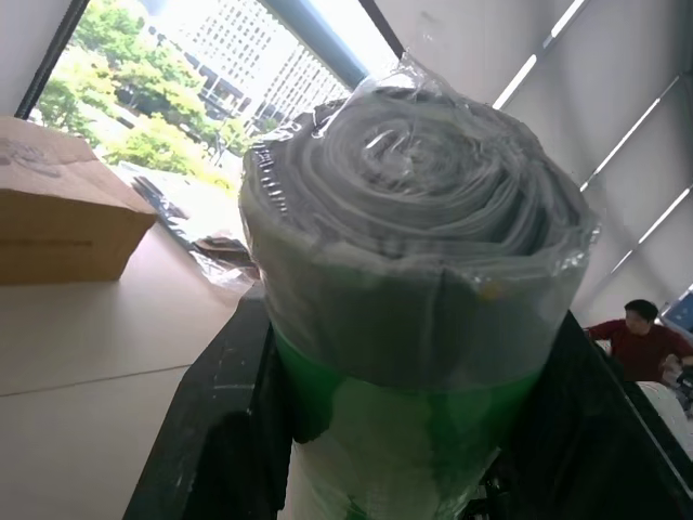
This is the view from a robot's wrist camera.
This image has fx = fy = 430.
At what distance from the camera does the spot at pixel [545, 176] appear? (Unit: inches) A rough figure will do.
3 inches
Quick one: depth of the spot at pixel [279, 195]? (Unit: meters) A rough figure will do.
0.06 meters
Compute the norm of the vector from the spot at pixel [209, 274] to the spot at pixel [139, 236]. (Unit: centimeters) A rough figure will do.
14 centimeters
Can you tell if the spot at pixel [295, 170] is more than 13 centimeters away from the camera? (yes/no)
No
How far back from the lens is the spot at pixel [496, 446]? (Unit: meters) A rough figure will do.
0.07 meters
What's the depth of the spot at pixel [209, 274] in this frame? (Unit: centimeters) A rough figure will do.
54 centimeters
